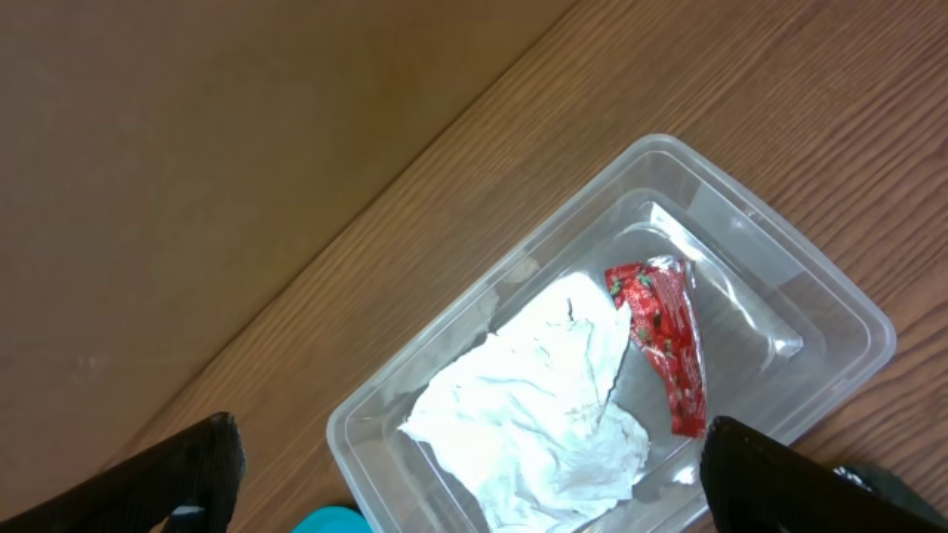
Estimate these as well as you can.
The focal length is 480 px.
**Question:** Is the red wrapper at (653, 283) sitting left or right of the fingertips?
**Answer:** right

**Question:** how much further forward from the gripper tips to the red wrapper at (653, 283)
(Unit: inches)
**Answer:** 10.2

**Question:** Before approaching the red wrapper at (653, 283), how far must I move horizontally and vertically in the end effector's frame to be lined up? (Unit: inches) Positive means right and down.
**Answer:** (5.5, 3.8)

